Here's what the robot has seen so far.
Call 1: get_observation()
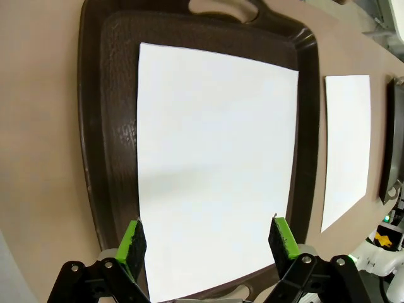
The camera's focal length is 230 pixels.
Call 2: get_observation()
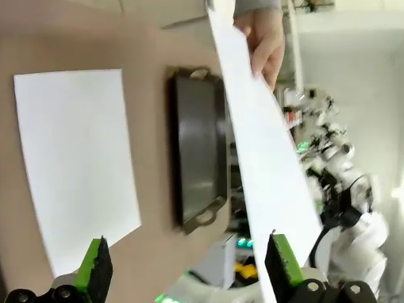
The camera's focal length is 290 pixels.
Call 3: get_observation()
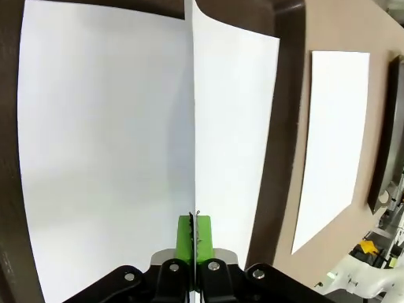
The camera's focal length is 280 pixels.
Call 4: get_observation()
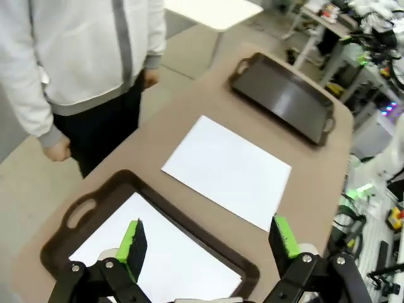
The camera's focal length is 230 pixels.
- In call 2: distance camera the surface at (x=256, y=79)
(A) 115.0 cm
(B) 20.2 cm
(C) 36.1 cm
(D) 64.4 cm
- C
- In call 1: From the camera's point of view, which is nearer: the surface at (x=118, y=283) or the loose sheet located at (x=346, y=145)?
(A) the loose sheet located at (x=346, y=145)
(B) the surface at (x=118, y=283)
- B
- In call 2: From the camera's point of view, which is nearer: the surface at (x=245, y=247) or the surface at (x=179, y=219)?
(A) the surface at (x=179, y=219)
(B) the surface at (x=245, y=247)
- A
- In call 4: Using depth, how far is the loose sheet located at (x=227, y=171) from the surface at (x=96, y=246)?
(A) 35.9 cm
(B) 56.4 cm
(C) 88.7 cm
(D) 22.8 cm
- A
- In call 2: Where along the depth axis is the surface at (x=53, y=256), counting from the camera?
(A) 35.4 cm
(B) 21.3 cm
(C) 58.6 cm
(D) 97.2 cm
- A
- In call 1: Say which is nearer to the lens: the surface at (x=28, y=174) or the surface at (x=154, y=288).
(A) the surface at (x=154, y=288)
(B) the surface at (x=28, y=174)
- B
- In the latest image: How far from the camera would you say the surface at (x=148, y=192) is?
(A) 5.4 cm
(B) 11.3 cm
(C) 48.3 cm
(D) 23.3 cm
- C
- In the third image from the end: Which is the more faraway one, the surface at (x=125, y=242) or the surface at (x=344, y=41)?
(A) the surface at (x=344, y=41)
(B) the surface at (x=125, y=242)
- A
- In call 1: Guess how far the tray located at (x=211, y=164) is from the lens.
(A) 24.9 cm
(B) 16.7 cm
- A
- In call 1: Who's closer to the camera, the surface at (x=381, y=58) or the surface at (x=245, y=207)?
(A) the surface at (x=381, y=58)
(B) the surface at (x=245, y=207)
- B
